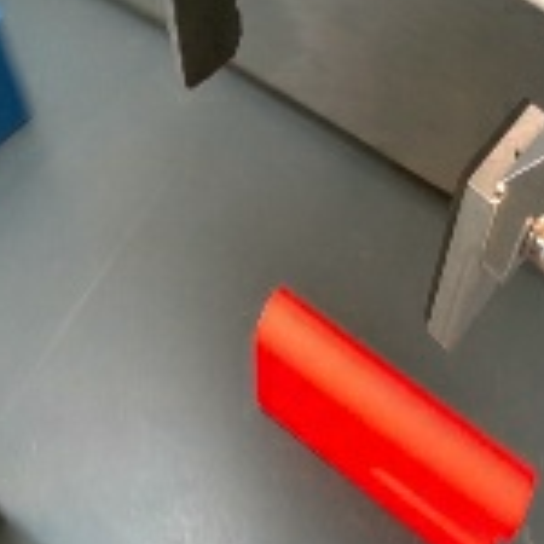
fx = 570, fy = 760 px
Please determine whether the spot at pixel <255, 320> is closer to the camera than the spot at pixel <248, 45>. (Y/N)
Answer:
Y
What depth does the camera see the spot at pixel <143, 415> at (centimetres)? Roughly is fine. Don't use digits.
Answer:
twenty-four centimetres
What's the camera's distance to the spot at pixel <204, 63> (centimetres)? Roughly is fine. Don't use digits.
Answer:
sixteen centimetres
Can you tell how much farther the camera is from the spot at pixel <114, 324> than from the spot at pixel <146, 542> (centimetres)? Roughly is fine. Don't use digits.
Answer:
four centimetres
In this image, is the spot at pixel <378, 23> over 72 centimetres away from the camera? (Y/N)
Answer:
N
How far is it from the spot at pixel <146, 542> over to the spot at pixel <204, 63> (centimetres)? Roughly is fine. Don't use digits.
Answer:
fourteen centimetres
